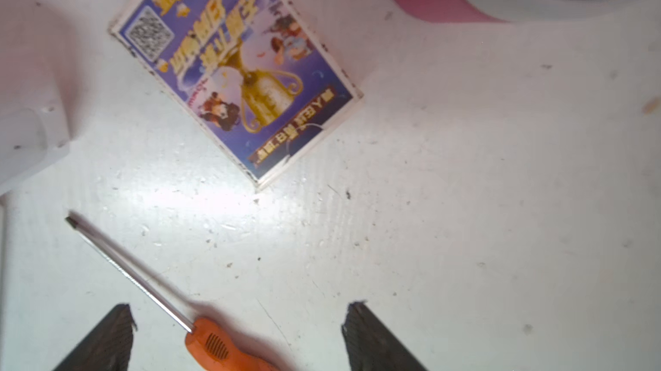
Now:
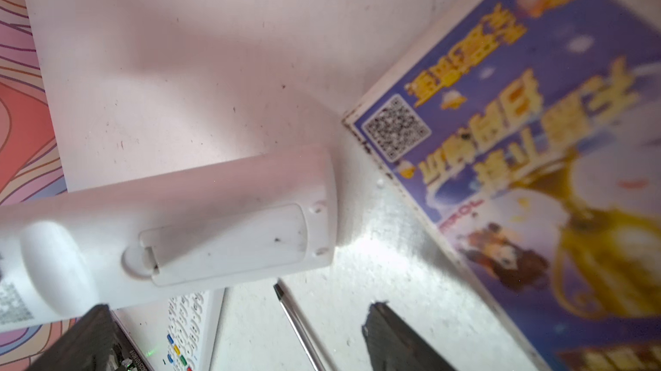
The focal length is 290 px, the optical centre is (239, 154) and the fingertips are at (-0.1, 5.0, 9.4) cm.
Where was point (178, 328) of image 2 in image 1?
out of view
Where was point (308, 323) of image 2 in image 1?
[107, 238]
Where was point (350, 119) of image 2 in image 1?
[115, 28]
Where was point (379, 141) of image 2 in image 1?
[140, 46]
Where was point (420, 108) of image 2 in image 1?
[164, 16]
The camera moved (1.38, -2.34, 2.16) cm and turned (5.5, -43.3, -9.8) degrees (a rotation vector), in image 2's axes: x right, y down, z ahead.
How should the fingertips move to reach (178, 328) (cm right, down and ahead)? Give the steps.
Same point in image 1: out of view, so can't triangulate
Depth: about 23.4 cm
Right of the camera: about -4.8 cm
Down from the camera: about 13.1 cm
Offset = (right, down, depth) - fingertips = (-4.8, 13.1, 23.4) - (-0.1, 5.0, 9.4) = (-4.7, 8.1, 14.0) cm
Between the fingers? no
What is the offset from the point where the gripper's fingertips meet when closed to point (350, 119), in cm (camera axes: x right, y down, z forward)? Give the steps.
Same point in image 1: (115, 28)
Lens distortion: small, but non-square pixels can throw off triangulation
Depth: about 9.4 cm
Right of the camera = (x - centre x) * depth / focal length = (350 - 239) * 9.4 / 290 = 3.6 cm
Down from the camera = (y - centre y) * depth / focal length = (119 - 154) * 9.4 / 290 = -1.1 cm
Offset = (right, down, depth) - fingertips = (3.6, -1.1, 9.4) - (-0.1, 5.0, 9.4) = (3.7, -6.1, 0.0) cm
Between the fingers? no
